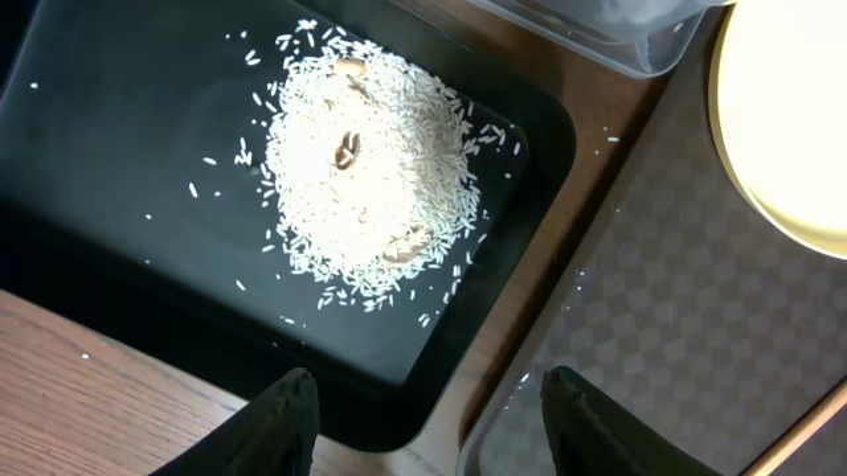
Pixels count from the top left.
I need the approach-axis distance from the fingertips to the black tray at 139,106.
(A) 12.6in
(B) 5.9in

B

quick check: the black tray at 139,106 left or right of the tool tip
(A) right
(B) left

B

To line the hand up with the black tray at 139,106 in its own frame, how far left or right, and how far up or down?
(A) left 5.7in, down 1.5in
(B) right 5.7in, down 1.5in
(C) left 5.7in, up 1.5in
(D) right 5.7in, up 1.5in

C

